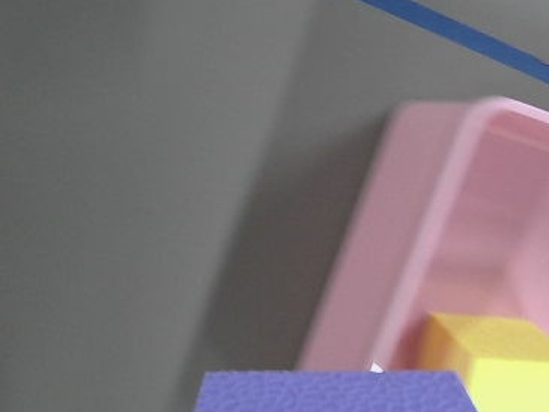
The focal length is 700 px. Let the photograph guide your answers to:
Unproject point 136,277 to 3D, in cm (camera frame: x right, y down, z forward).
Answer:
(-7.0, 3.6, 35.8)

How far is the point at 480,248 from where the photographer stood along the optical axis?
38.4cm

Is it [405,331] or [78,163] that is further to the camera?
[405,331]

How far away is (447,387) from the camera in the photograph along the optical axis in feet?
0.39

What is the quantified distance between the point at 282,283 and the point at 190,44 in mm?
132

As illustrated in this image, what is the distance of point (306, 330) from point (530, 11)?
0.21 meters

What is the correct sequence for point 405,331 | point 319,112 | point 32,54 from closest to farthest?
point 32,54 < point 319,112 < point 405,331

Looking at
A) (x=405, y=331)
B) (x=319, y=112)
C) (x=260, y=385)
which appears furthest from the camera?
(x=405, y=331)

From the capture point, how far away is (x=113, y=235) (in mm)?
350

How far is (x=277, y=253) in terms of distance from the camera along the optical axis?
1.206 feet

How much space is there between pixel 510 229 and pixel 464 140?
0.436 feet

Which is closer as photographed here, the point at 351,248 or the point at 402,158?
the point at 402,158

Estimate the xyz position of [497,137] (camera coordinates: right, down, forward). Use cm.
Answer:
(11.9, -3.7, 36.9)

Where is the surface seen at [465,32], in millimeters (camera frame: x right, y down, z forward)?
(98, -89, 354)

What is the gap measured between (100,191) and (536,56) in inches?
9.32

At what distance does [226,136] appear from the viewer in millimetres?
348

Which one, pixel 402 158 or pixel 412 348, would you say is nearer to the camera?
pixel 402 158

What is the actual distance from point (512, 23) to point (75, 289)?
26.2 centimetres

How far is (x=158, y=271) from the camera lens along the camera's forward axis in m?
0.36

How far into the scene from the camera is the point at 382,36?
1.143 ft

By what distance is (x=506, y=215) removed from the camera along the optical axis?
1.253 feet

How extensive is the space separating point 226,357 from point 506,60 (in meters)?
0.22

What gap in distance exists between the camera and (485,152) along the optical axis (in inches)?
14.57
